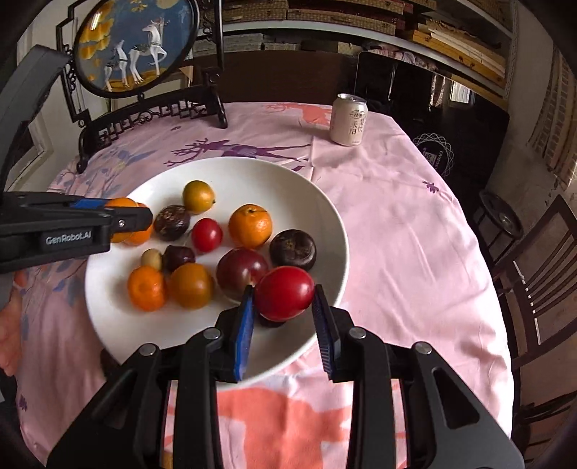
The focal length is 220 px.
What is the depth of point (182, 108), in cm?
42.4
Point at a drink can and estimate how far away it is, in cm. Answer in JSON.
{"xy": [349, 113], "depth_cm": 32.5}
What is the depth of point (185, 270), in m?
0.153
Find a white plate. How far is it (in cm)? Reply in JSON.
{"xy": [293, 201], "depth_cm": 23.7}
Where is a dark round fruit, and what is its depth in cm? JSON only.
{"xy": [293, 248], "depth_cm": 18.5}
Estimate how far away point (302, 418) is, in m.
0.119
